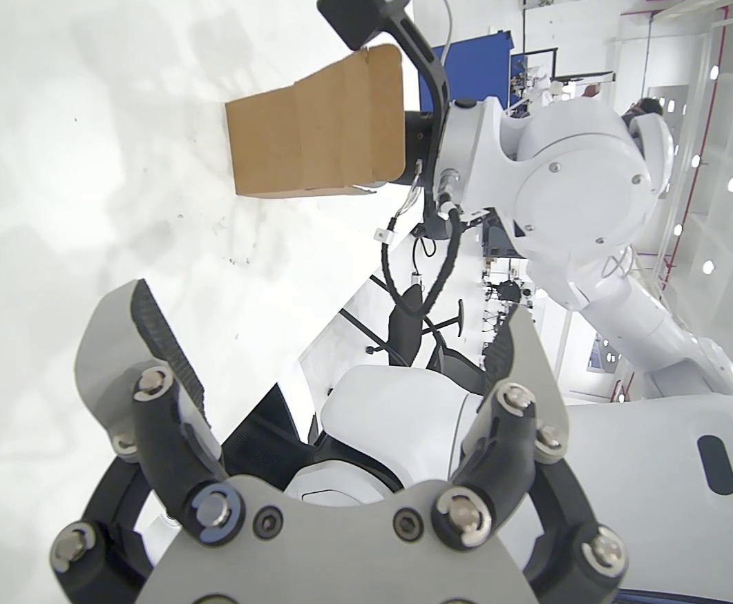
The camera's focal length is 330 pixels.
Operator: Which object has the greater depth, the surface at (635, 587) or the surface at (170, 13)?
Options: the surface at (635, 587) | the surface at (170, 13)
Robot: the surface at (635, 587)
Operator: Quick one: the surface at (526, 342) nearer the lens than the surface at (62, 402)?
Options: No | Yes
Robot: Yes
Operator: distance camera the surface at (309, 21)
Options: 53.7 cm | 36.5 cm | 24.9 cm | 16.9 cm
Robot: 36.5 cm
Operator: Give me the range from the camera to the surface at (489, 190).
Options: 47.2 cm | 23.0 cm | 11.2 cm
Robot: 23.0 cm
Operator: What depth does the camera see the surface at (162, 297) at?
Options: 14.3 cm | 8.3 cm | 4.9 cm | 24.6 cm
Robot: 24.6 cm
Operator: How far is it from the surface at (635, 587) over to the surface at (309, 21)?
Options: 69.3 cm | 48.1 cm | 23.2 cm | 33.4 cm
Robot: 69.3 cm
